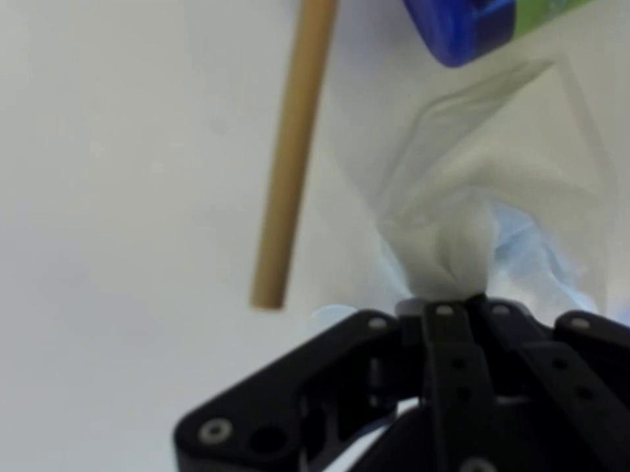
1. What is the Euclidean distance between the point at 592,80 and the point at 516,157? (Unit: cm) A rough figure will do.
Around 3 cm.
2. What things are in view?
A wooden stick, a blue-and-green container, a crumpled whitish sheet or bag, and a black gripper are in view.
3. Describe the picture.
A black gripper is at a crumpled, whitish, thin material on a pale surface, with a wooden stick and part of a blue-and-green container nearby.
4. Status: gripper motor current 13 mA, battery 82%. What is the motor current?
The gripper motor current is 13 mA.
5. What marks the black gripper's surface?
Round silver screw heads
